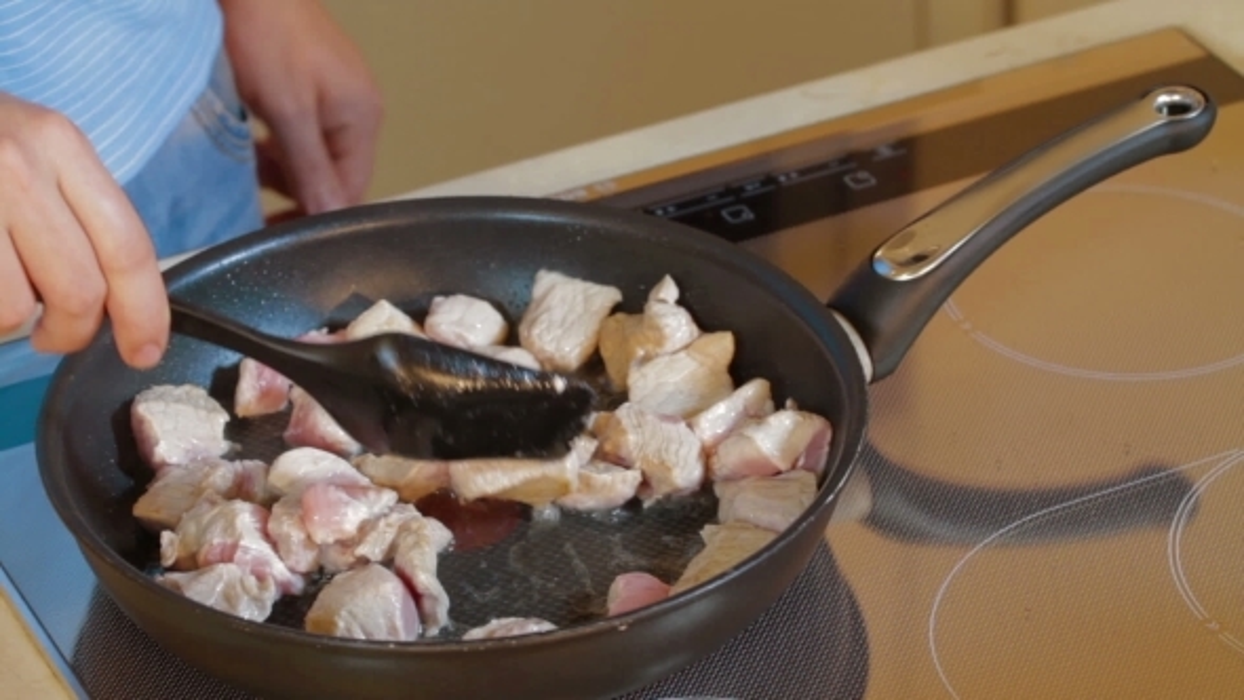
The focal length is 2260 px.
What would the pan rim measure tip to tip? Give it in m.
Around 0.288 meters, longest side.
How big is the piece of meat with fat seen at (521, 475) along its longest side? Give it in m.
Roughly 0.047 meters.
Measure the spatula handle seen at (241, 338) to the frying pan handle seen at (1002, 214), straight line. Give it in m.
Around 0.257 meters.
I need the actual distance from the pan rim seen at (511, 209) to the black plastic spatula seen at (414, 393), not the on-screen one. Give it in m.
Close to 0.105 meters.
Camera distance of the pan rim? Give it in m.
Roughly 0.825 meters from the viewpoint.
